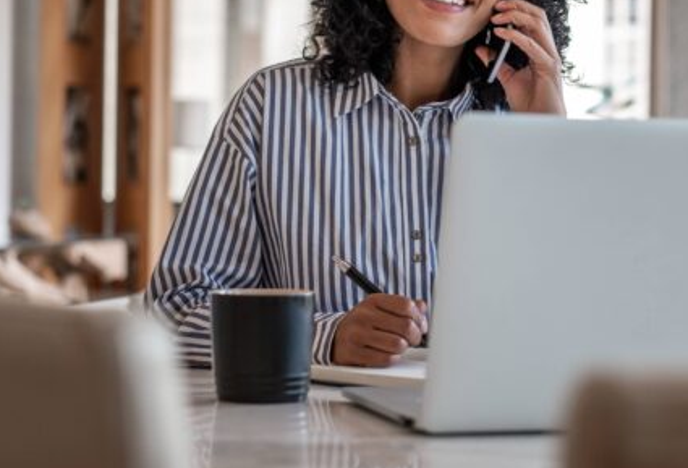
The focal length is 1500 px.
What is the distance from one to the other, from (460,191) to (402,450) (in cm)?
20

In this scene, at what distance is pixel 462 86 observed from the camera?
2.15 m

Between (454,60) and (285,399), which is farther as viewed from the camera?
(454,60)

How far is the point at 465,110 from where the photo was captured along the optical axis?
2074mm

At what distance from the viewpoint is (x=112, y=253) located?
6.66m

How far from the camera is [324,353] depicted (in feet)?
5.34

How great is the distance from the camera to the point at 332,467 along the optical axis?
1053mm

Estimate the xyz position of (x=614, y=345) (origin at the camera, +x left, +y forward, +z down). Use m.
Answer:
(-0.21, 1.19, 0.09)

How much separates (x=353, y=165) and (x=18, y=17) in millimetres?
5592

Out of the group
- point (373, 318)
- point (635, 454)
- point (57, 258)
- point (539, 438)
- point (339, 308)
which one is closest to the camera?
point (635, 454)

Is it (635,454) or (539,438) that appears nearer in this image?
(635,454)

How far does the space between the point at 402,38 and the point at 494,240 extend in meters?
1.07

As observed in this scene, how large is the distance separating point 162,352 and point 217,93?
7.15m

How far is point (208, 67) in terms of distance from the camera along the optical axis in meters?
7.72

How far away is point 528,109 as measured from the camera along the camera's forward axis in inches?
82.2

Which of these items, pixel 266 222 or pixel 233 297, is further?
pixel 266 222

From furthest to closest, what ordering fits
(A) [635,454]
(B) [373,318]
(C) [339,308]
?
(C) [339,308] > (B) [373,318] > (A) [635,454]

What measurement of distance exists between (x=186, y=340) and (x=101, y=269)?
4819 mm

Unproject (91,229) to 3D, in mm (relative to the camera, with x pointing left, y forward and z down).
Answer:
(1263, 7523, -24)

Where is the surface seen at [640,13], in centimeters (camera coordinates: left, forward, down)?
(-146, 740, -109)

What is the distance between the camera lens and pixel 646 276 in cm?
118

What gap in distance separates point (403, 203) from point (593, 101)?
528 centimetres

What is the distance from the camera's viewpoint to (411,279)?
1.98 meters
